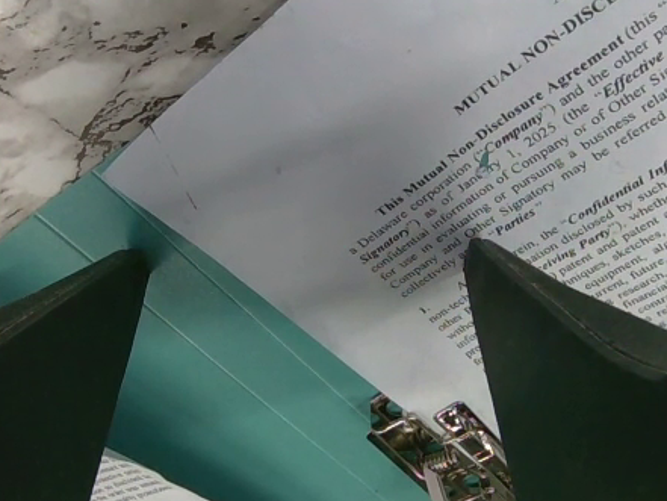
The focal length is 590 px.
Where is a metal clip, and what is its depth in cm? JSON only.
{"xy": [462, 468], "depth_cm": 19.3}
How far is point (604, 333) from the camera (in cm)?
8.7
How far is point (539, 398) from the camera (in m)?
0.098
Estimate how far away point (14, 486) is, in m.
0.089
